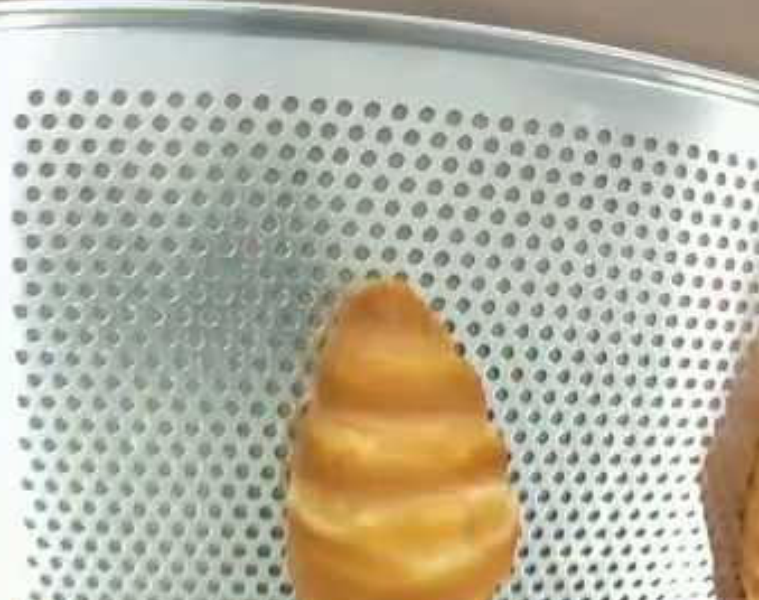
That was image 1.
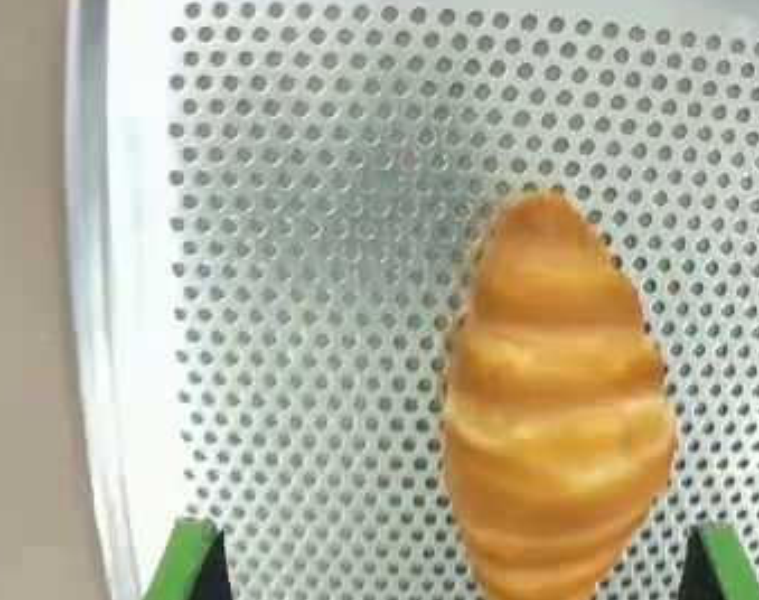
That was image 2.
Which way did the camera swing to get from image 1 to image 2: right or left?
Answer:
Left.
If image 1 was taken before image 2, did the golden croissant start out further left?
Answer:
Yes.
